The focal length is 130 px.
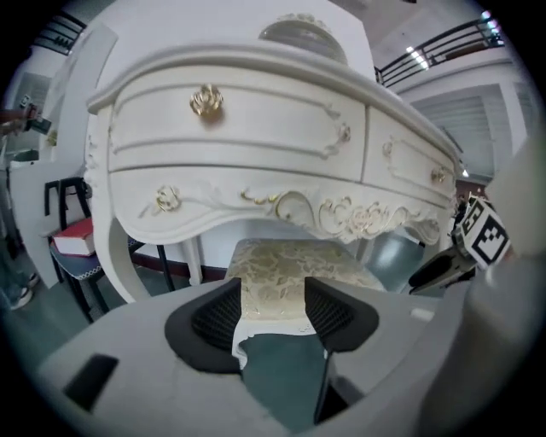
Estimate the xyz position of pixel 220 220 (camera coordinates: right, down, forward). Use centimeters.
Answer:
(-6.1, 0.7, 14.7)

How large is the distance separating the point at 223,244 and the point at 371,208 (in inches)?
24.66

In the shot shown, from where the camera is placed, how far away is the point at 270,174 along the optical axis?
14.1 cm

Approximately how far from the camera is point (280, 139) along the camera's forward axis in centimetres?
13.1

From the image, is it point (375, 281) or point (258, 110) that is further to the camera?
point (375, 281)

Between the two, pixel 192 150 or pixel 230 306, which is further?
pixel 192 150

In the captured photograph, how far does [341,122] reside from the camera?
0.134 meters

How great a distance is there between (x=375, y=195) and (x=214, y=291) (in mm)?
232

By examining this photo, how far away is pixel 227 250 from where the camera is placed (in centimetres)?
63.4

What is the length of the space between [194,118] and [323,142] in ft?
0.494

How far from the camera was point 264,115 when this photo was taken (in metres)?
0.119

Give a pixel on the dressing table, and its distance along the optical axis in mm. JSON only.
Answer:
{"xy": [255, 175], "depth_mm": 138}

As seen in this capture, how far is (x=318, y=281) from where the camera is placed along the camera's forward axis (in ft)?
0.280

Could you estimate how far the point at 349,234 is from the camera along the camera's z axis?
0.177 m

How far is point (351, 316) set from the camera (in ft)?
0.152

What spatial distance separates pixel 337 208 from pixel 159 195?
22.1 cm

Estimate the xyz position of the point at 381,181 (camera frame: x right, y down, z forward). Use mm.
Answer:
(173, -53, 162)
